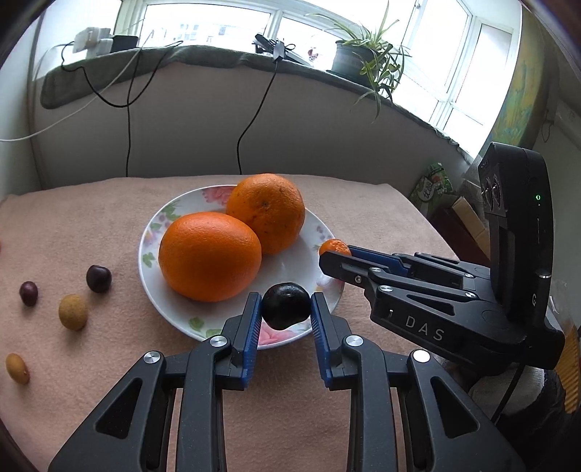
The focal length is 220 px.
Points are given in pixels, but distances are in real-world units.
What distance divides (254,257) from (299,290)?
0.054 metres

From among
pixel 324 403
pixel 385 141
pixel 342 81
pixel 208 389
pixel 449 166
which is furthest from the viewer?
pixel 449 166

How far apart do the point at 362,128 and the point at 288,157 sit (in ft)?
0.695

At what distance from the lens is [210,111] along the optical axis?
0.343 m

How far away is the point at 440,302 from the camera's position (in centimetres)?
8.4

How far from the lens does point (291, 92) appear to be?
374 mm

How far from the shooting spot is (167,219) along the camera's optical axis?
7.30 inches

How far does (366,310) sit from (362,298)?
15 mm

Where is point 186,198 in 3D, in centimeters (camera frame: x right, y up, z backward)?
(-10.1, 4.4, -20.7)

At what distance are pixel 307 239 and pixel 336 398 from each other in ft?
0.496

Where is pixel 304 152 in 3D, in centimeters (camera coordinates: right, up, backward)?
(4.3, 20.7, -49.0)

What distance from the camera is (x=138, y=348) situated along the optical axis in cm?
12.3

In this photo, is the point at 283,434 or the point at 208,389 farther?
the point at 283,434

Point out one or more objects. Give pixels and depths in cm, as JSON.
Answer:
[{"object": "dark round fruit", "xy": [286, 306], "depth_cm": 10.7}, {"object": "white floral plate", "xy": [156, 232], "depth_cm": 17.0}]

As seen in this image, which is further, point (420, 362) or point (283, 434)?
point (283, 434)

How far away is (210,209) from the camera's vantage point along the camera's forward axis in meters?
0.223

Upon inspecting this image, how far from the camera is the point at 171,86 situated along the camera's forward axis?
28.1 centimetres

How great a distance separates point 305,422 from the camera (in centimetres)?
11.6
